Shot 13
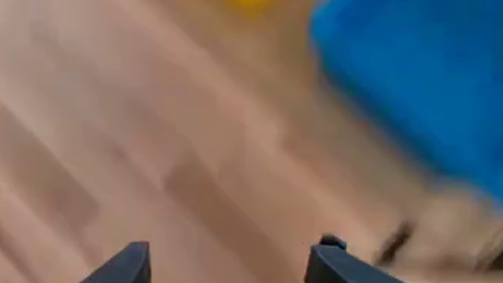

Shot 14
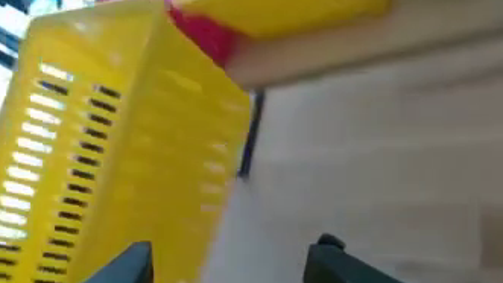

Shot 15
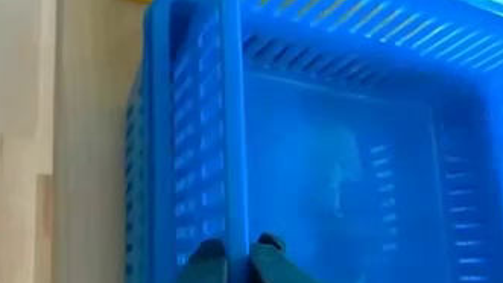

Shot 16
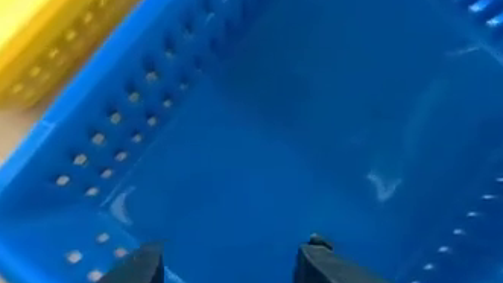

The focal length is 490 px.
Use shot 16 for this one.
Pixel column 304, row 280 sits 3.8 inches from the camera.
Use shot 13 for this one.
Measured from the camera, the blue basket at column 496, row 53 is 16.5 inches away.
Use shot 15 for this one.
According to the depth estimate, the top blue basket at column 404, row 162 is 9.1 inches from the camera.
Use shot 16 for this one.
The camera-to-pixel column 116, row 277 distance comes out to 3.2 inches.
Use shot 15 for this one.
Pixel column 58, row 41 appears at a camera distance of 7.5 inches.
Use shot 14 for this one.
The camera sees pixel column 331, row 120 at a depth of 18.1 inches.
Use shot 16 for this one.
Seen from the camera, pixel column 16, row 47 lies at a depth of 4.2 inches.
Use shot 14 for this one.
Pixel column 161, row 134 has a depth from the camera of 7.3 inches.
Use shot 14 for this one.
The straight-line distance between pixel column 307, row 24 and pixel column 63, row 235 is 6.7 inches.
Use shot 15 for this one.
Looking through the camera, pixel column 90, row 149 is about 7.3 inches away.
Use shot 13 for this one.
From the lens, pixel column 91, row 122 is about 16.2 inches away.
